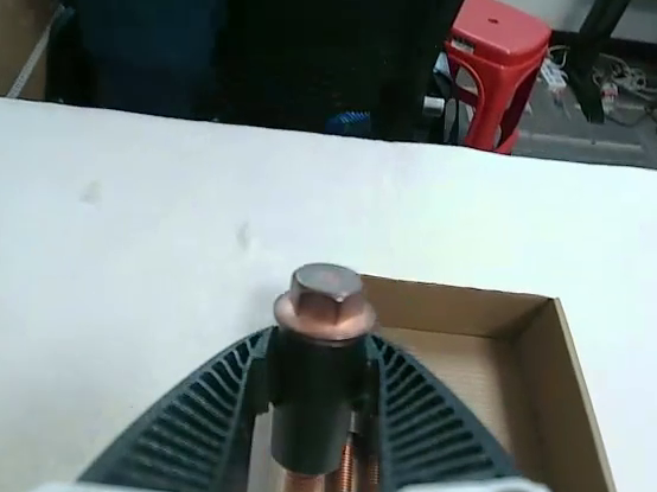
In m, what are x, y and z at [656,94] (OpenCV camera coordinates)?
(1.364, -0.631, 2.232)

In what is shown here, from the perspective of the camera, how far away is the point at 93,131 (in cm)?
43.9

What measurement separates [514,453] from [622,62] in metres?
2.59

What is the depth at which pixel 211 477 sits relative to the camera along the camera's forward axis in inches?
3.32

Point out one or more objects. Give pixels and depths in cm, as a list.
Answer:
- cardboard box [453,295]: 31.1 cm
- copper bolt [325,302]: 11.4 cm
- black sleeve [312,411]: 12.2 cm

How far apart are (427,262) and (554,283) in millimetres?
93

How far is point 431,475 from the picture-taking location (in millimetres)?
83

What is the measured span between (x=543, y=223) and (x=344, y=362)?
0.36 meters

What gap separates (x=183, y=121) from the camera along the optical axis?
1.512 feet

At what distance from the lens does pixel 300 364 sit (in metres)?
0.12

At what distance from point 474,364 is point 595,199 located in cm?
21.9

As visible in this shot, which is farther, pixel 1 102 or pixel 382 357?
pixel 1 102

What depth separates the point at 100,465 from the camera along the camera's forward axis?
0.277 feet

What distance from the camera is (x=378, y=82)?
721mm

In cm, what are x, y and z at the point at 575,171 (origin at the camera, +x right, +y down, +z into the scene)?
(22.1, -6.7, 48.0)

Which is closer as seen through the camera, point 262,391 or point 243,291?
point 262,391

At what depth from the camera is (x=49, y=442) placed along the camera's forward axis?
0.27m

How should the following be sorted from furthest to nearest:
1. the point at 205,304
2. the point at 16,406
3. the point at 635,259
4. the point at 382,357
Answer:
1. the point at 635,259
2. the point at 205,304
3. the point at 16,406
4. the point at 382,357
